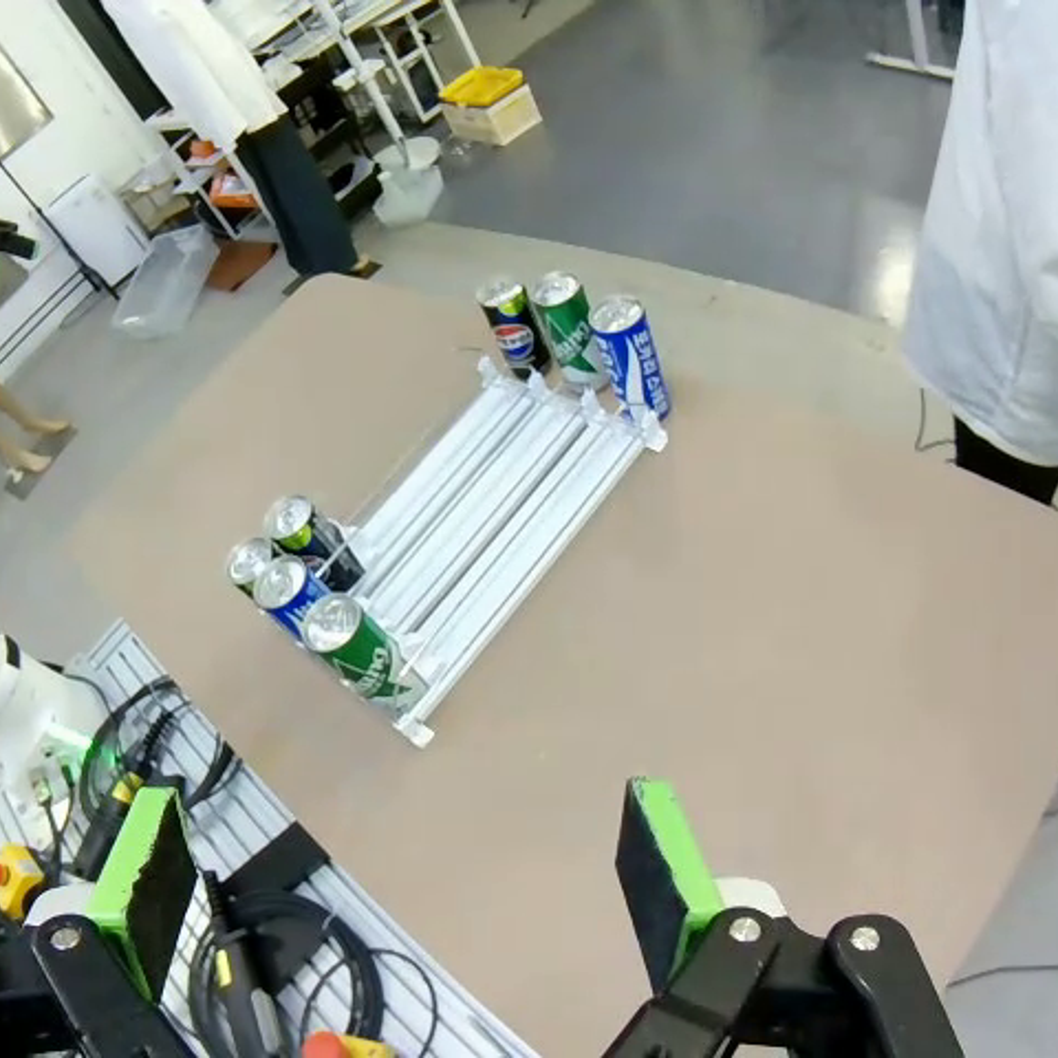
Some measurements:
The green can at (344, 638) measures 47 mm across.
